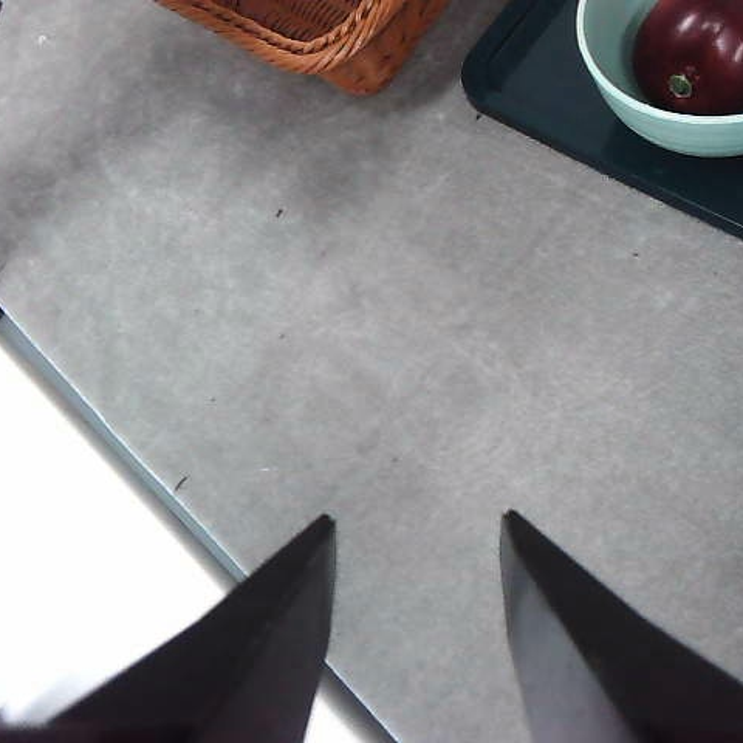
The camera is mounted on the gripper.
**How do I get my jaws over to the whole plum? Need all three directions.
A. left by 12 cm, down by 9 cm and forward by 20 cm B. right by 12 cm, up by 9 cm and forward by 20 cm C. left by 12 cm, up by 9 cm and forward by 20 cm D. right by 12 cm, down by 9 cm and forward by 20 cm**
B

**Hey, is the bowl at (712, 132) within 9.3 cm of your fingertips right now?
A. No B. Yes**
A

